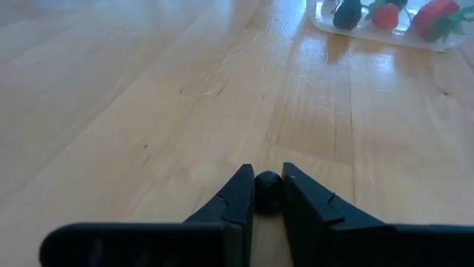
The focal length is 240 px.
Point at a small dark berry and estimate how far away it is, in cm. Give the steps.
Location: (267, 194)
Edges: (268, 170), (268, 214)
Apparent size = 214 - 170 = 44 px
Actual size ~ 1.8 cm
Distance = focal length * actual size / apparent size = 240 * 1.8 / 44 = 9.8 cm
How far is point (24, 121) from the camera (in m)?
0.131
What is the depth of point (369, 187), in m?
0.118
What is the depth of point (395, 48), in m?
0.215
